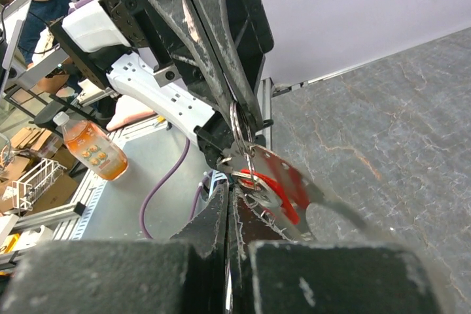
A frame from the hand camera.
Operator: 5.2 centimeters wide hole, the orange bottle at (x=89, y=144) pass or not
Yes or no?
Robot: no
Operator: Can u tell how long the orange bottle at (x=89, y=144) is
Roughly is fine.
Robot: around 20 centimeters
